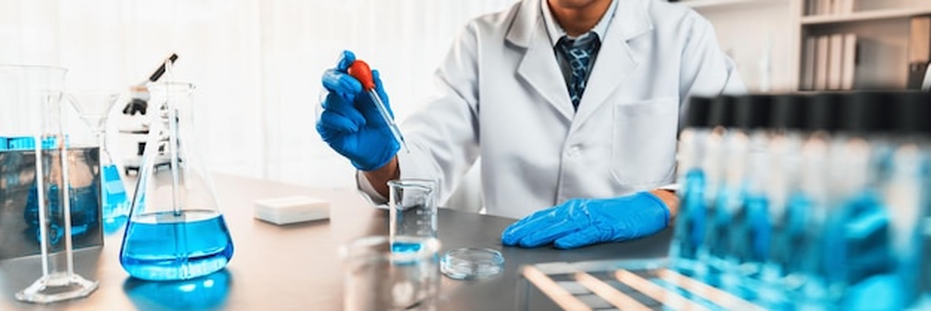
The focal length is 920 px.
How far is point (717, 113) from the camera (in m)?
0.661
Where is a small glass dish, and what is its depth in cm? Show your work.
Location: (472, 264)
Opposite edges: (440, 265), (503, 262)
Span in pixels = √((503 − 440)² + (265 − 262)²) = 63 px
True span ≈ 6.5 cm
Distance = focal length × true span ÷ span in pixels = 920 × 6.5 ÷ 63 = 94.9 cm
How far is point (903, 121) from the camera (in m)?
0.588
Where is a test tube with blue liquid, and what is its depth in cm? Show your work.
Location: (692, 188)
Opposite edges: (686, 273), (698, 97)
Span in pixels = √((698 − 686)² + (273 − 97)²) = 176 px
True span ≈ 13.2 cm
Distance = focal length × true span ÷ span in pixels = 920 × 13.2 ÷ 176 = 69.0 cm
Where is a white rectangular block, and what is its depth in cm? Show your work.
Location: (292, 210)
Opposite edges: (253, 210), (329, 209)
Span in pixels = √((329 − 253)² + (210 − 209)²) = 76 px
True span ≈ 10.3 cm
Distance = focal length × true span ÷ span in pixels = 920 × 10.3 ÷ 76 = 124.7 cm
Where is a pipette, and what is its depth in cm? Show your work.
Location: (379, 104)
Opposite edges: (354, 61), (408, 151)
Span in pixels = √((408 − 354)² + (151 − 61)²) = 105 px
True span ≈ 14.8 cm
Distance = focal length × true span ÷ span in pixels = 920 × 14.8 ÷ 105 = 129.7 cm
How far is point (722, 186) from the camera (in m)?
0.666
